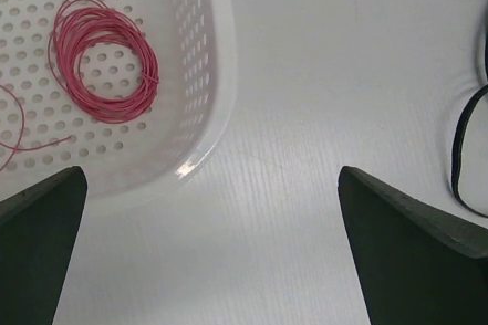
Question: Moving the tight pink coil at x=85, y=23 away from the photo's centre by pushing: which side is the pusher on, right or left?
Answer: right

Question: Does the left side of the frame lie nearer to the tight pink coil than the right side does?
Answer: yes

